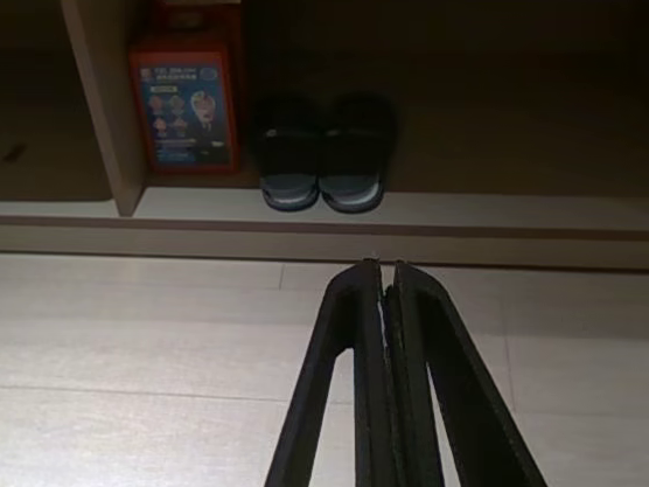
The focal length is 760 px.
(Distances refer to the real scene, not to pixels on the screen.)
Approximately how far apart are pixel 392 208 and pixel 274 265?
188mm

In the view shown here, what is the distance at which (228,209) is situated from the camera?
108.3 cm

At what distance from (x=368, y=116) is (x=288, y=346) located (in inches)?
16.00

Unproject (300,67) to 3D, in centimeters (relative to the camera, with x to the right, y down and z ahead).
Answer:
(-4.1, -30.7, 137.2)

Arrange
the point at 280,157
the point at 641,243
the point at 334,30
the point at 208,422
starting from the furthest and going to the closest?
the point at 334,30 → the point at 280,157 → the point at 641,243 → the point at 208,422

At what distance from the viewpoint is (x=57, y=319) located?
3.397 ft

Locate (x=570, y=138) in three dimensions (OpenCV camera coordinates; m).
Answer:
(0.378, -0.160, 1.190)

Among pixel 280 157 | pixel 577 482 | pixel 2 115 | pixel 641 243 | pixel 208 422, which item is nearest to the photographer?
pixel 577 482

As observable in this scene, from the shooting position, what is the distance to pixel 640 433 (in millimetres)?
871

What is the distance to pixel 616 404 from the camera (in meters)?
0.904

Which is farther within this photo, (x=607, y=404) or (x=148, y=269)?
(x=148, y=269)

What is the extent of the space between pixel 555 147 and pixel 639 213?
0.177 meters

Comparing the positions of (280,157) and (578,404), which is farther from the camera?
(280,157)

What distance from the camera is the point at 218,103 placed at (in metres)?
1.074

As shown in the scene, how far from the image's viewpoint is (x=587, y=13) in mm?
1345

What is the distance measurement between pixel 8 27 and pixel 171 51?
0.584 metres

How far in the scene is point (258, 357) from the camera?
976mm

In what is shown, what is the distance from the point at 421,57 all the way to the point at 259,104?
1.107 ft

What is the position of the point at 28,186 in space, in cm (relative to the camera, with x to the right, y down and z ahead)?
(-44.1, -8.4, 114.1)

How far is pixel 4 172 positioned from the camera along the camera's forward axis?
1.168m

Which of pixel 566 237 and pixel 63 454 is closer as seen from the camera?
pixel 63 454

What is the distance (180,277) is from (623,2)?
0.876 metres

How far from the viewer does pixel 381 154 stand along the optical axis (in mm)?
1133
